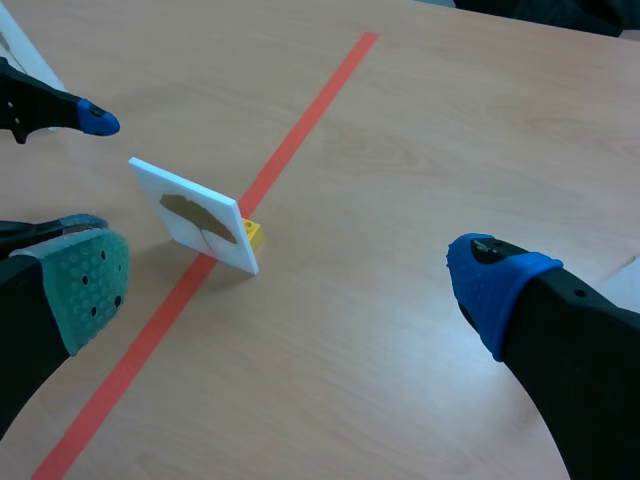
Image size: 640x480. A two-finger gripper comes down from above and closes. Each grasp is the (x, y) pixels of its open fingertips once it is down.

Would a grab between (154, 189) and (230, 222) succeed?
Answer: No

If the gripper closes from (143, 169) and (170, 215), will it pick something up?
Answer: No

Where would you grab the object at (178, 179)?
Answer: [[138, 217], [185, 171]]

